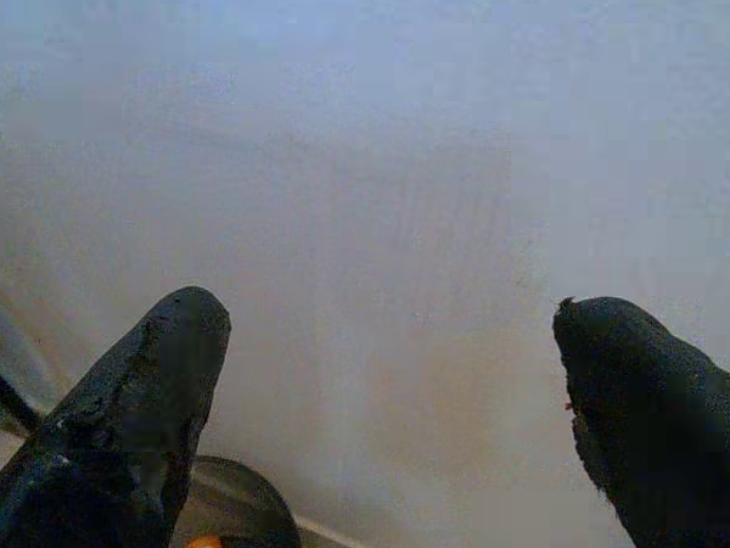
[request] What is the Euclidean distance between point (229,465) and point (596,430) in centimeters? Digits only.
[reply] 58.4
[request] What is the Euclidean distance between point (703,374) and point (105,372) in centimeters? Digits only.
[reply] 8.5
[request] What is the Euclidean distance between point (133,525) and point (323,124) in centimeters? Digits only.
[reply] 21.2
[request] Looking at this photo, would you say point (105,372) is nearer to the camera than point (229,465)?
[reply] yes
[request] What is the depth value of point (258,199) in centimeters? Digits only.
[reply] 29.5
